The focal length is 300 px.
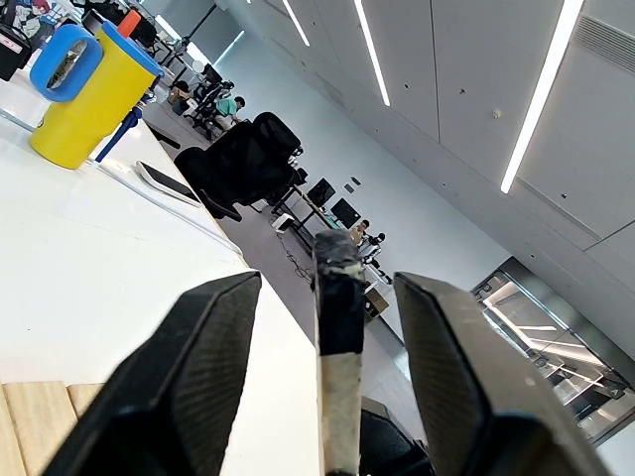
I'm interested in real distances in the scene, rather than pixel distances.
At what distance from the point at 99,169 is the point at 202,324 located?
0.625 metres

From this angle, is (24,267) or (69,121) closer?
(24,267)

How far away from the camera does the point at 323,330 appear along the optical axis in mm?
83

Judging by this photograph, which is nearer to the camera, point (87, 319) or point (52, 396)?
point (52, 396)

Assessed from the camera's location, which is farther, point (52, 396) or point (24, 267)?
point (24, 267)

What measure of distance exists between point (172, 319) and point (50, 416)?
0.216m

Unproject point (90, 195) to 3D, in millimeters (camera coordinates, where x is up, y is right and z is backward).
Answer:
(97, -353, -456)

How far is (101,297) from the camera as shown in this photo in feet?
1.091

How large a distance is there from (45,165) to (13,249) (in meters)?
0.205

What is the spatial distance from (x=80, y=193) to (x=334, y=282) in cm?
51.9

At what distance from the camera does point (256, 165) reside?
5.064 feet

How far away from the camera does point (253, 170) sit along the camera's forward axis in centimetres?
153.9

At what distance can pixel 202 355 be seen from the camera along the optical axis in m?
0.063

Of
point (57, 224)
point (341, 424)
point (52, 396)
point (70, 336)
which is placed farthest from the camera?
point (57, 224)

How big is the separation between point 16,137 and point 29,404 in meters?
0.428

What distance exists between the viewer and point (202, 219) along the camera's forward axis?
72.8 centimetres

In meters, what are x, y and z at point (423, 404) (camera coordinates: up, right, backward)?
(-0.036, 0.025, -0.075)

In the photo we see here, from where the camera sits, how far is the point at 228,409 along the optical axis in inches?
3.04

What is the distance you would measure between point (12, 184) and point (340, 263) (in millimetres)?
467

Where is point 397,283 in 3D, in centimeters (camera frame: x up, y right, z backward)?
(-0.8, 2.3, -9.5)

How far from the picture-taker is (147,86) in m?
0.457

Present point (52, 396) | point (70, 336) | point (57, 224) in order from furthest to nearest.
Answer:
1. point (57, 224)
2. point (70, 336)
3. point (52, 396)

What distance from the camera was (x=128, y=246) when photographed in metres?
0.436
